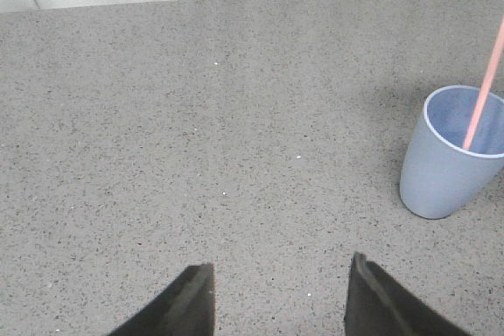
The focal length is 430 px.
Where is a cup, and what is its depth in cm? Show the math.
Position in the image: (442, 174)
Edge pixels: (419, 119), (487, 182)
Size in pixels = √((487 − 419)² + (182 − 119)²) = 93 px
Real size ≈ 7.3 cm
Distance from the camera = focal length × real size / size in pixels = 430 × 7.3 / 93 = 33.8 cm
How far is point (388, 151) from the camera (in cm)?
45.1
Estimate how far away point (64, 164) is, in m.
0.41
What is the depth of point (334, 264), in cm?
36.8
